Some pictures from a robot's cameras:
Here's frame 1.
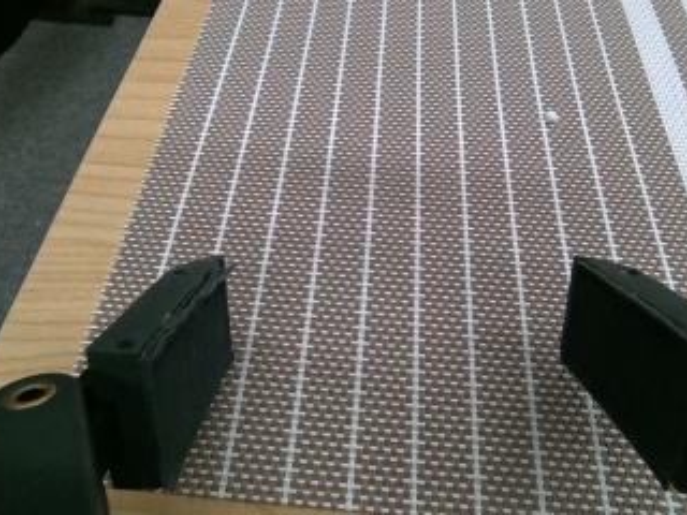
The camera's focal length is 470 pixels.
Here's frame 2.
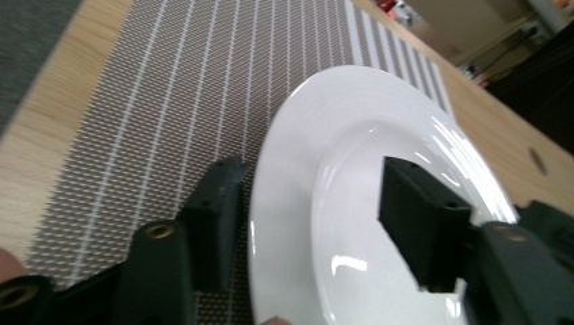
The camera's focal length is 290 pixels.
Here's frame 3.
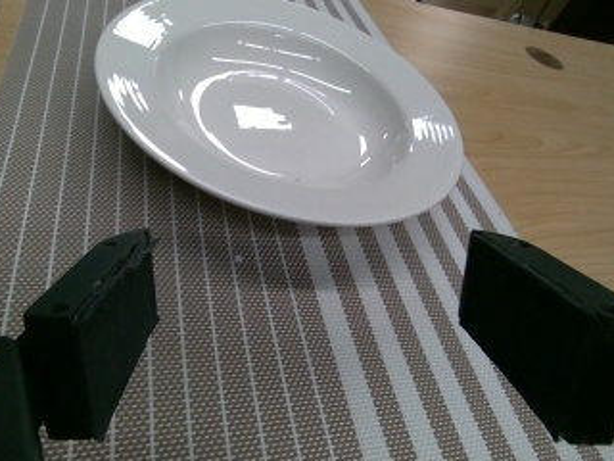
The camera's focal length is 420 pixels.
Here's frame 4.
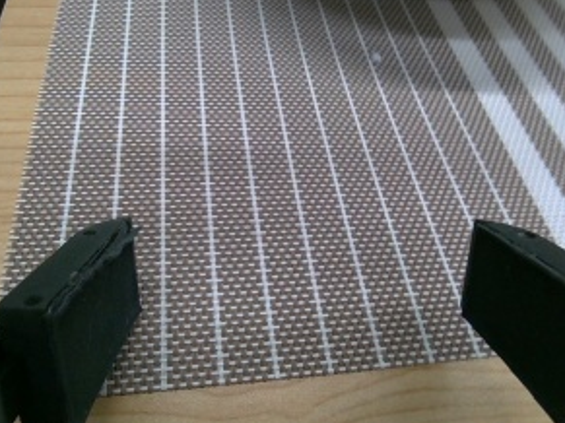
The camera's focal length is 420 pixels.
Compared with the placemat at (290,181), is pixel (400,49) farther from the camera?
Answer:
yep
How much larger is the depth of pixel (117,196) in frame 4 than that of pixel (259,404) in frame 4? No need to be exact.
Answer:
2 centimetres
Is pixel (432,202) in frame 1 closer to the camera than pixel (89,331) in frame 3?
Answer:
nope
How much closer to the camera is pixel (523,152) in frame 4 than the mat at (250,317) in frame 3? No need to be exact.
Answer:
3 centimetres
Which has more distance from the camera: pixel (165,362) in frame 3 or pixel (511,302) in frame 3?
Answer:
pixel (165,362) in frame 3
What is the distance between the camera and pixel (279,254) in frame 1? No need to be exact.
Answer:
12 centimetres
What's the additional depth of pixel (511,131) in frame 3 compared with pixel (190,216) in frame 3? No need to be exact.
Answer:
17 centimetres
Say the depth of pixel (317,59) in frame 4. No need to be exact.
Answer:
16 centimetres
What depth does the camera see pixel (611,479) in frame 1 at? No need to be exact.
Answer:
9 centimetres
